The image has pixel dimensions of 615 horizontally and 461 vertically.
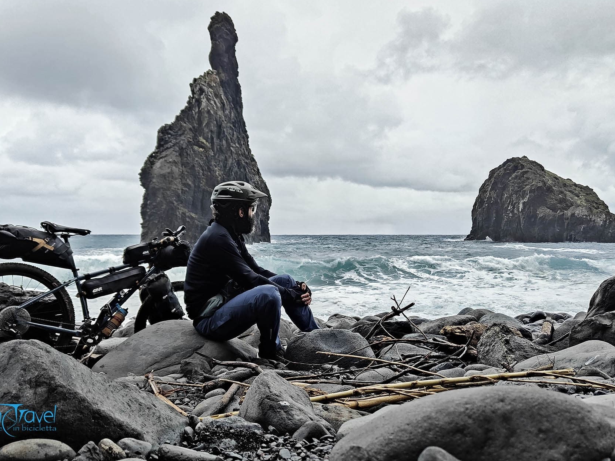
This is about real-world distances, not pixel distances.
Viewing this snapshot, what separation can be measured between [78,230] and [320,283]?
494 inches

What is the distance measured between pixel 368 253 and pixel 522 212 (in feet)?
178

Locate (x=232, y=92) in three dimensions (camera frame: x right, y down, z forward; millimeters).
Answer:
(-13133, -24118, 78269)

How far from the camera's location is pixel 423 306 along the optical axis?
12.3 metres

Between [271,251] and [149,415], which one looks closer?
[149,415]

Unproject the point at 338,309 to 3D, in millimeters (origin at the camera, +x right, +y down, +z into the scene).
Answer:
(829, 2116, 11997)

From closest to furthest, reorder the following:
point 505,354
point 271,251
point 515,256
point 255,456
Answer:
point 255,456 < point 505,354 < point 515,256 < point 271,251

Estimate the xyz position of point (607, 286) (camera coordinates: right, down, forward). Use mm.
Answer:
(3947, 740, 5937)

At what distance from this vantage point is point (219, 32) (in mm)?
78360

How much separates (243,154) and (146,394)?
229ft

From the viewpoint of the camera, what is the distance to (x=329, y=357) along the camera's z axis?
414 cm

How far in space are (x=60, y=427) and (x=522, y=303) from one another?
13457 mm

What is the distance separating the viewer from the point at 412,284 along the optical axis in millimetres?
16189

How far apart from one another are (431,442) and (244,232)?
3368 mm

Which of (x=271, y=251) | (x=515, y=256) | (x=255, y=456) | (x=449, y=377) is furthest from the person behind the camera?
(x=271, y=251)

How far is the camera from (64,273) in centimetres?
1849

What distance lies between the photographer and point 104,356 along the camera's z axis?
4252 millimetres

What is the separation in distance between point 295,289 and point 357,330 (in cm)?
172

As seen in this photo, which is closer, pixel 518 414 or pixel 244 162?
pixel 518 414

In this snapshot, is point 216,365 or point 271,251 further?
point 271,251

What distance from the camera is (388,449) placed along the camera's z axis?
1.43 m

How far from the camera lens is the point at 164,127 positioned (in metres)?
58.7

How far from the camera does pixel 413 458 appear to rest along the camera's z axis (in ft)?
4.63
